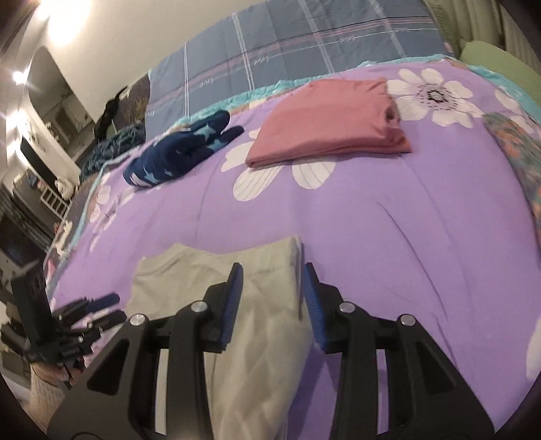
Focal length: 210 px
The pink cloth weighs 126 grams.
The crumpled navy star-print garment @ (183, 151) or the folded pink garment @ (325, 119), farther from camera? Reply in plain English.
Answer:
The farther one is the crumpled navy star-print garment.
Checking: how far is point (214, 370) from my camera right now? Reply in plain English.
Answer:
12.6 cm or so.
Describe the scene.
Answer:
A bed with a purple, white-flowered cover has several pieces of cloth on it: a pink one, a crumpled navy one and a pale grey one close to the camera. Black gripper fingers reach in from the bottom, and more black robot-like parts show at the left.
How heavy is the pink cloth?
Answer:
The pink cloth weighs 126 grams.
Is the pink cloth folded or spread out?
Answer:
Neatly folded
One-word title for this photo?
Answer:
Laundry
